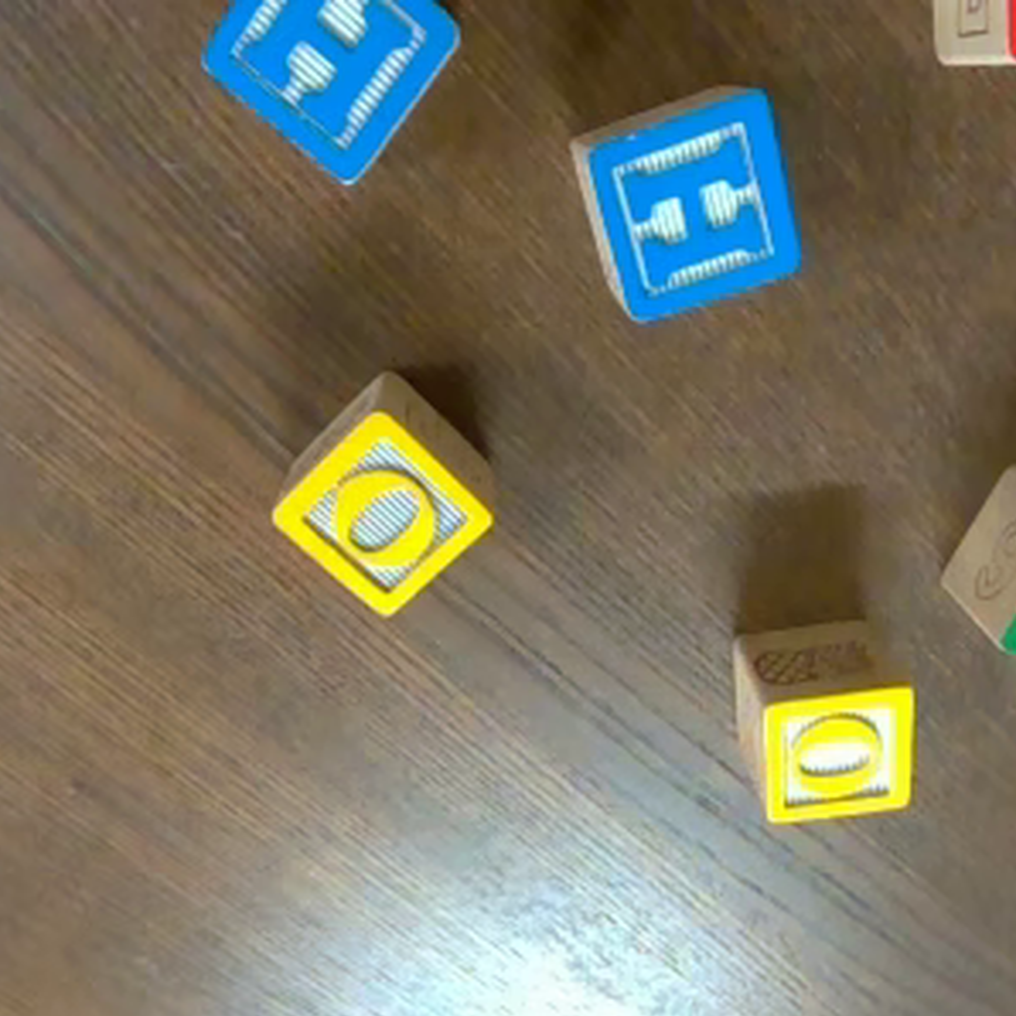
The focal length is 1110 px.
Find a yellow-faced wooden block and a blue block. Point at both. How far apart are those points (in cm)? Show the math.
Yellow-faced wooden block: at (826, 697), depth ~ 22.2 cm
Blue block: at (690, 192), depth ~ 18.1 cm
Offset across the image ~ 9.3 cm
Depth offset = 22.2 - 18.1 = 4.1 cm
Distance = sqrt(offset across the image**2 + depth offset**2) = sqrt(9.3**2 + 4.1**2) = 10.2 cm
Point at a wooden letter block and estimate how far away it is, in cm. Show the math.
Pixel: (386, 496)
Edges: (322, 434), (449, 562)
Size in pixels = sqrt((449 - 322)**2 + (562 - 434)**2) = 180 px
Physical size ~ 3.3 cm
Depth = focal length * physical size / size in pixels = 1110 * 3.3 / 180 = 20.4 cm
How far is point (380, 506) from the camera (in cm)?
20.5
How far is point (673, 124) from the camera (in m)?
0.177
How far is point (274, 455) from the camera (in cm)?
23.3
